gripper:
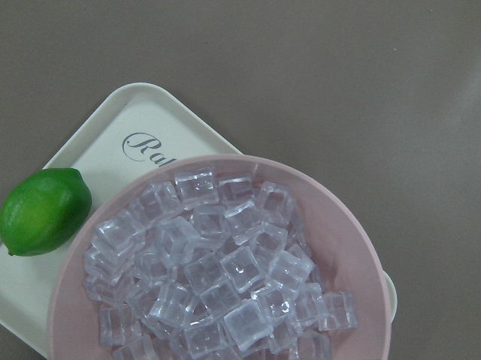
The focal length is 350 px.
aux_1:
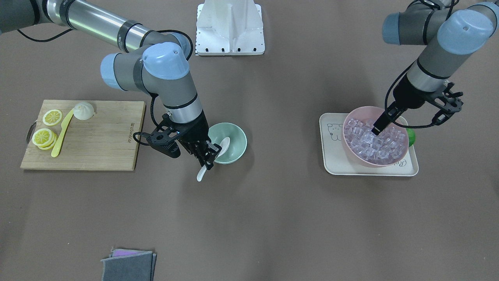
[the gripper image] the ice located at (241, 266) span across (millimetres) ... 20
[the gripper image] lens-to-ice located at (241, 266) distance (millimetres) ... 230
